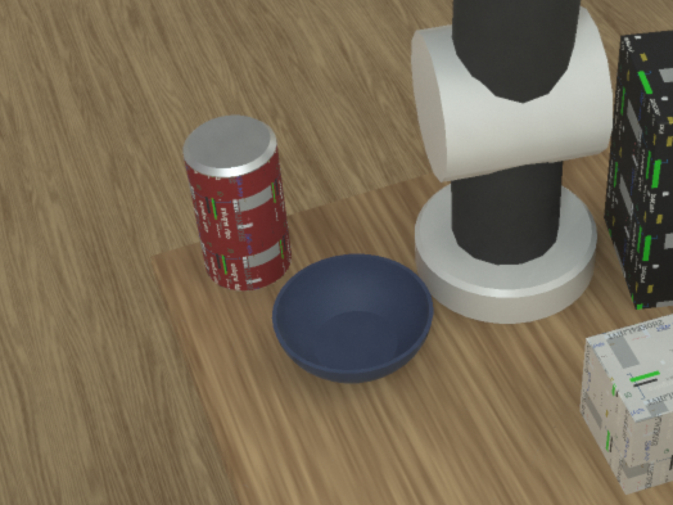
Prompt: For this image, determine the depth of the bowl seen at (352, 318).
(a) 55.3 centimetres
(b) 95.6 centimetres
(c) 165.4 centimetres
Response: b

Prompt: Between pixel (442, 192) and pixel (72, 347), what's closest to the camera?
(a) pixel (72, 347)
(b) pixel (442, 192)
Response: b

Prompt: What depth does the camera see pixel (303, 198) at?
(a) 21.7 centimetres
(b) 46.8 centimetres
(c) 216.8 centimetres
(d) 100.7 centimetres
Response: c

Prompt: From the camera's point of view, how much farther is pixel (319, 90) than pixel (338, 364)?
(a) 144.4 centimetres
(b) 1187.6 centimetres
(c) 291.5 centimetres
(d) 588.3 centimetres
Response: a

Prompt: depth of the can seen at (239, 202)
(a) 56.3 centimetres
(b) 92.0 centimetres
(c) 150.1 centimetres
(d) 245.1 centimetres
Response: b

Prompt: how far away is pixel (465, 186) from the camera in this shot
(a) 90.8 centimetres
(b) 160.4 centimetres
Response: a

Prompt: Work out how far pixel (645, 276) is from the camera's viewpoint.
(a) 222.6 centimetres
(b) 143.3 centimetres
(c) 345.7 centimetres
(d) 92.3 centimetres
Response: d

